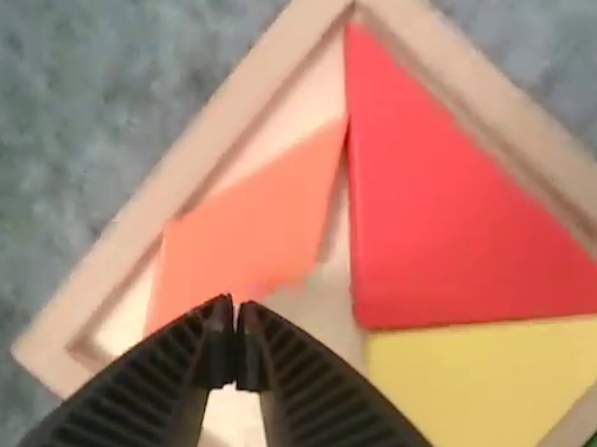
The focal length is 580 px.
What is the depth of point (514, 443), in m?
0.141
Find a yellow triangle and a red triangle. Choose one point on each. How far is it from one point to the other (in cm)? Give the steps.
Yellow triangle: at (491, 388), depth ≈ 13.9 cm
Red triangle: at (440, 215), depth ≈ 13.5 cm
Gap across the image ≈ 4.3 cm
Depth gap = 13.9 - 13.5 = 0.4 cm
Straight-line distance = √(gap across the image² + depth gap²) = √(4.3² + 0.4²) = 4.3 cm
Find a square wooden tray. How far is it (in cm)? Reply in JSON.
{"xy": [232, 103], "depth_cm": 13.2}
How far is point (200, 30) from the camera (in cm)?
13.7
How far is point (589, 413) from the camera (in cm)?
14.1
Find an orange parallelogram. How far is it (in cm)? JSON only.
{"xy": [246, 235], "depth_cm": 13.9}
